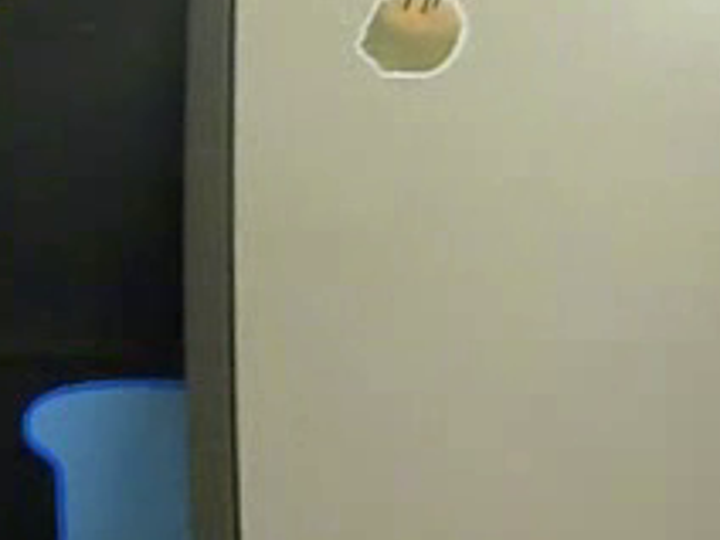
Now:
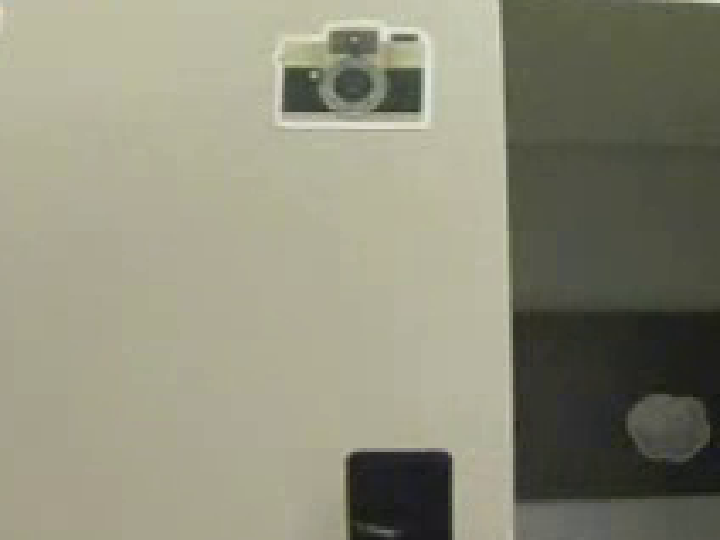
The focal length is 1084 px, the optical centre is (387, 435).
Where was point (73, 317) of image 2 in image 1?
[561, 310]
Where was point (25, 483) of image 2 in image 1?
[513, 468]
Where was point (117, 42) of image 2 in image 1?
[582, 52]
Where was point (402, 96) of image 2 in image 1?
out of view
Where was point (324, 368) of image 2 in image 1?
out of view
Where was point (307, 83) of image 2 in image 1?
out of view
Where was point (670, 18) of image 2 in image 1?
out of view
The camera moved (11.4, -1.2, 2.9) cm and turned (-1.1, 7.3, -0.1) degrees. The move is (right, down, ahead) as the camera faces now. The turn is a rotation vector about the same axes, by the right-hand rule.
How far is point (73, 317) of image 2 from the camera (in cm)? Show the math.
In image 1: (561, 310)
Lens distortion: too large to triangulate
Depth by eye ≈ 33.8 cm
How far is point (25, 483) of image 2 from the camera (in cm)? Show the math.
In image 1: (513, 468)
Lens distortion: too large to triangulate
Depth by eye ≈ 34.0 cm
